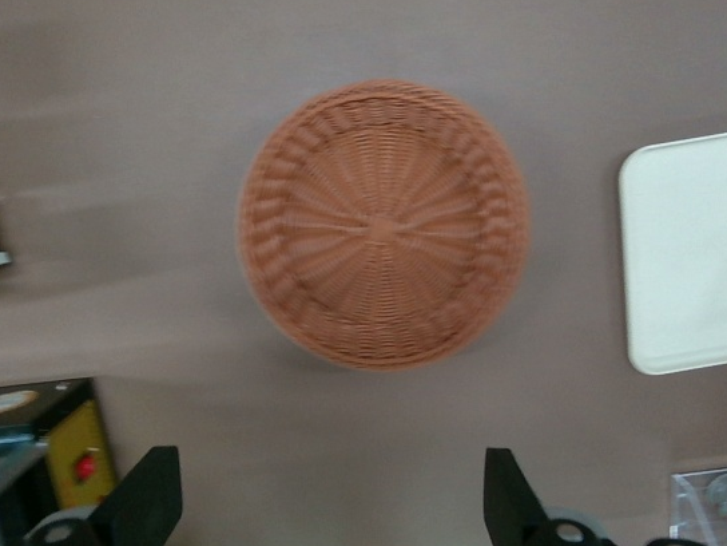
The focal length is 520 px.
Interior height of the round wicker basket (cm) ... 4 cm
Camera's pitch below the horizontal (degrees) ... 79 deg
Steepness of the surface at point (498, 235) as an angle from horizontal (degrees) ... 56 deg
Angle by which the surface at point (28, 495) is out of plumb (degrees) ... 42 deg
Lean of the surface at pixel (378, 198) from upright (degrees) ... 89 deg
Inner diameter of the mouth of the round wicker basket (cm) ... 28 cm
